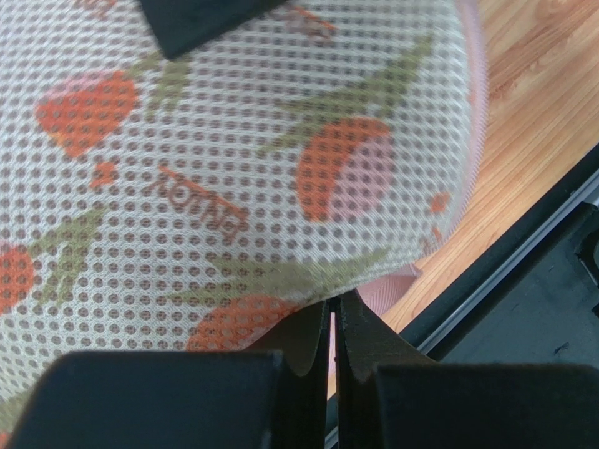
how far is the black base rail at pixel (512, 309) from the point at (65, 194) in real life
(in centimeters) 20.7
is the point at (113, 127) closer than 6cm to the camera No.
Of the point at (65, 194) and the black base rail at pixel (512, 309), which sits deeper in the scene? black base rail at pixel (512, 309)
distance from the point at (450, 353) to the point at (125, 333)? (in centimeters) 16.1
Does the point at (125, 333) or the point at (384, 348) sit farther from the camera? point at (125, 333)
